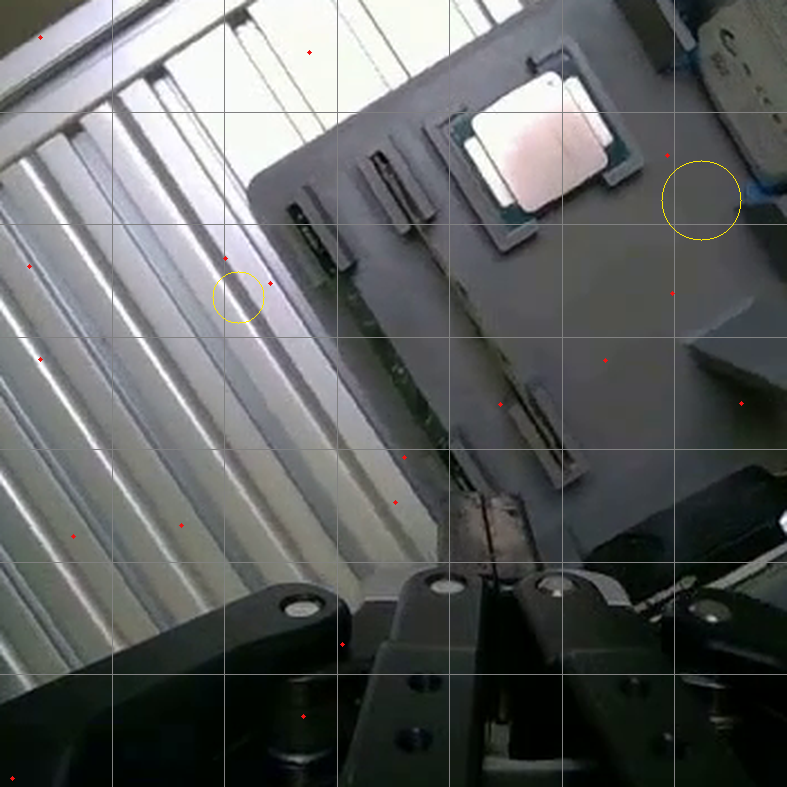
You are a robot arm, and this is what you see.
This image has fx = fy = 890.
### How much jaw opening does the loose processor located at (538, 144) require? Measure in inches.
It measures about 1.9 inches.

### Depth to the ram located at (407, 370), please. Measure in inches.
Estimated at 13.4 inches.

